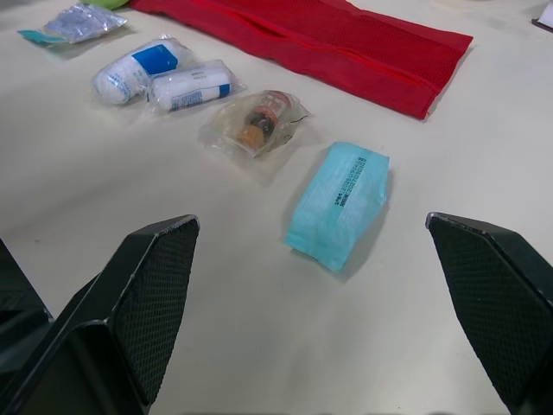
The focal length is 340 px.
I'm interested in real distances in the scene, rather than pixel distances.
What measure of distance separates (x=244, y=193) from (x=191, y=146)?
0.07 metres

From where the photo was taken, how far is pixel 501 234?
7.5 cm

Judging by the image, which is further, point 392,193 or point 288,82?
point 288,82

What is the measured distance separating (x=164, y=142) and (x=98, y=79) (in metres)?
0.09

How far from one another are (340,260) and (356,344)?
4.7 centimetres

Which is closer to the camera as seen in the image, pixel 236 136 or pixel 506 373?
pixel 506 373

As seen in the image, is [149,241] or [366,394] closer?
[149,241]

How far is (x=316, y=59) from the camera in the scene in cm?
36.5

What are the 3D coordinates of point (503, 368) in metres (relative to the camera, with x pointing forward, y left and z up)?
(0.069, -0.047, -0.033)

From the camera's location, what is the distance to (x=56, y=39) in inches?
14.47

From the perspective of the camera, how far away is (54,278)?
198 mm

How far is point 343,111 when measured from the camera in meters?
0.32

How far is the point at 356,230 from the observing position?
0.692 feet

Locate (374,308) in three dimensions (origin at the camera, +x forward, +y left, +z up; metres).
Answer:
(0.195, -0.056, -0.058)

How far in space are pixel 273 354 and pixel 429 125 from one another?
0.25 m

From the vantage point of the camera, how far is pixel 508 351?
0.07 metres

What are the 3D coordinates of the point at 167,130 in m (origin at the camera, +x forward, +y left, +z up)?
(0.289, 0.094, 0.066)

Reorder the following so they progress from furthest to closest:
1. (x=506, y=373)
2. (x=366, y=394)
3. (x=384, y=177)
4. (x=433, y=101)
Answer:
(x=433, y=101)
(x=384, y=177)
(x=366, y=394)
(x=506, y=373)

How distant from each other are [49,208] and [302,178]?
0.588ft

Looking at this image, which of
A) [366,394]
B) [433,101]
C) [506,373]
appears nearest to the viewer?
[506,373]

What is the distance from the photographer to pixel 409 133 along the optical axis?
303mm

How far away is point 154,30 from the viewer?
405mm

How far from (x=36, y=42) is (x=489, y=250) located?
47.2cm
